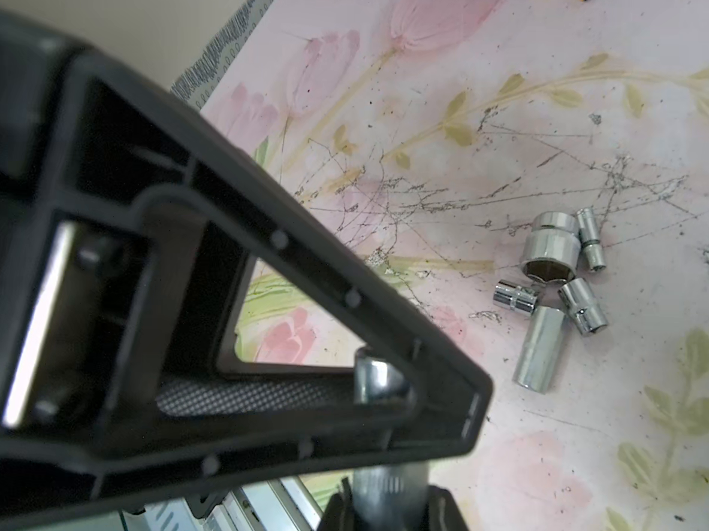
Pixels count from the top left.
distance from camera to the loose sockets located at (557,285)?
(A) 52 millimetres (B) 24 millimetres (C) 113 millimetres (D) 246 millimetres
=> D
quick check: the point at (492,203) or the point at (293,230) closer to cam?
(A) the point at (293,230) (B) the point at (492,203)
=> A
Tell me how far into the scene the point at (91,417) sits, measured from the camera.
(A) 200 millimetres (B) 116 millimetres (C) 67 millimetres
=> C
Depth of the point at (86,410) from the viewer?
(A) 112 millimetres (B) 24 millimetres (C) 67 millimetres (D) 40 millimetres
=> C
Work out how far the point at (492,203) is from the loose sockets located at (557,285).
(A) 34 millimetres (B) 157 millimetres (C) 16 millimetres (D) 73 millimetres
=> D
